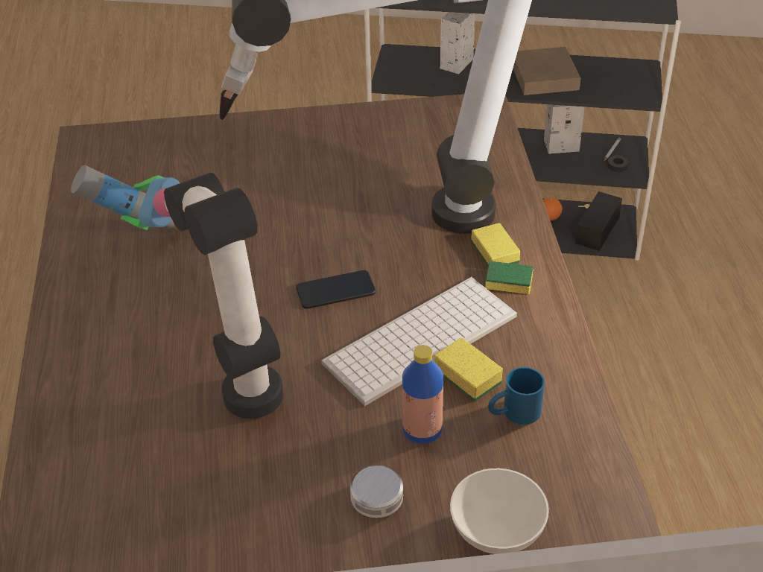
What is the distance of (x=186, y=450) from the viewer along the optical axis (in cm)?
194.3

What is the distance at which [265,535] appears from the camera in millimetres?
1814

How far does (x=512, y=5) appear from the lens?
2036 mm

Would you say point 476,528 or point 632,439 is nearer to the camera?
point 476,528

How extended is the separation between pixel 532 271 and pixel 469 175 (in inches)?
8.93

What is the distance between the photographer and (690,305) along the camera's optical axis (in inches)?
136.96

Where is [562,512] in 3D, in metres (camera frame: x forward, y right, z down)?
(1.835, 0.289, 0.362)

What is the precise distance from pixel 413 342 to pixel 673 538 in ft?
3.017

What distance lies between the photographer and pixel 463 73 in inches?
134.45

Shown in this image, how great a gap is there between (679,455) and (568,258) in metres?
0.826

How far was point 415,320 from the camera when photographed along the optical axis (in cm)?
214.1

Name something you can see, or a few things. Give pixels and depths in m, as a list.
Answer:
- mug [521,396]: 1.925 m
- bottle [109,193]: 2.250 m

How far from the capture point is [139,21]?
4.805 m

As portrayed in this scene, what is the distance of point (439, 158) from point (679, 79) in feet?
7.798

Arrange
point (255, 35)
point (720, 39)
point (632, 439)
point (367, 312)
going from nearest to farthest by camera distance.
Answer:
point (255, 35)
point (367, 312)
point (632, 439)
point (720, 39)

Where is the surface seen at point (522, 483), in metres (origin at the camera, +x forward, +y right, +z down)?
(1.827, 0.224, 0.314)

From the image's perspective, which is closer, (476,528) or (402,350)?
(476,528)

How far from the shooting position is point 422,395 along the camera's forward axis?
1862mm
